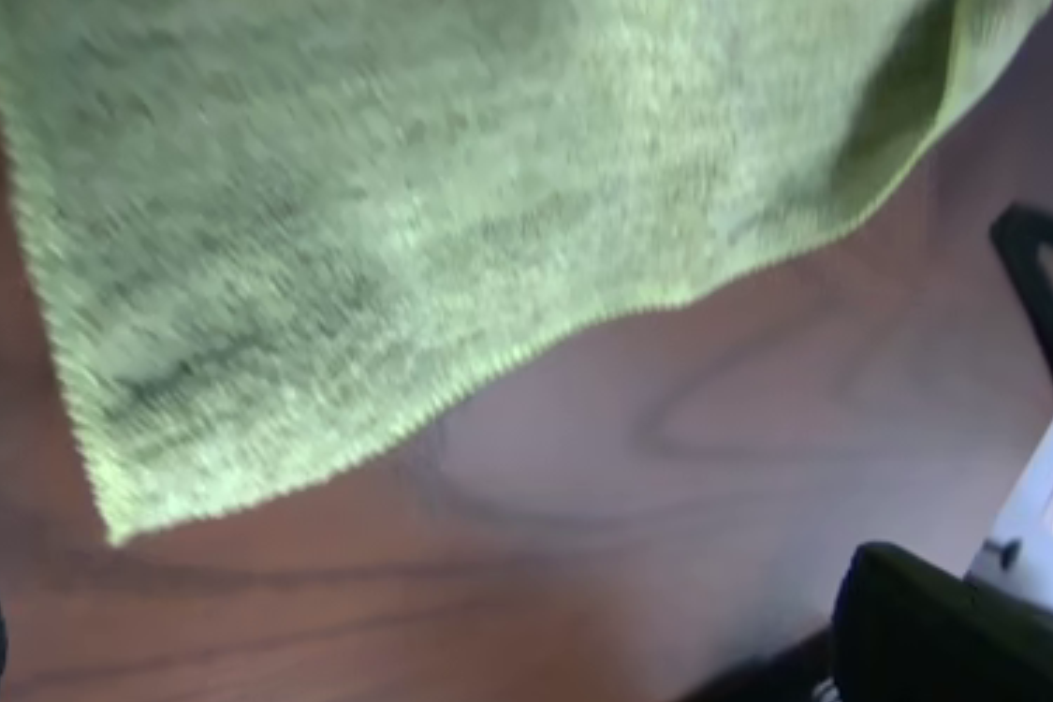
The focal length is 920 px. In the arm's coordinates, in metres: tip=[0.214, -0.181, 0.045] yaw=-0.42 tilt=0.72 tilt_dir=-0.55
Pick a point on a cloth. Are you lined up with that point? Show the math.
Cloth: pixel (478, 43)
Where the gripper would land if lowered straight down: (152, 359)
Error right in the image ≈ 0.061 m
Error up in the image ≈ 0.034 m
Image right, in the arm's axes = (cos(yaw), sin(yaw)) = (cos(-0.42), sin(-0.42)) = (0.913, -0.408)
Image up, in the arm's axes = (-sin(yaw), cos(yaw)) = (0.408, 0.913)
Move = error right × image right + error up × image up = 0.061 × (0.913, -0.408) + 0.034 × (0.408, 0.913) = (0.070, 0.006) m
New position = tip + move = (0.214, -0.181) + (0.070, 0.006) = (0.284, -0.175) m
Length of the move = √(0.070² + 0.006²) = 0.070 m
Lined up (within 0.02 m)? 0.070 ≥ 0.02, so no
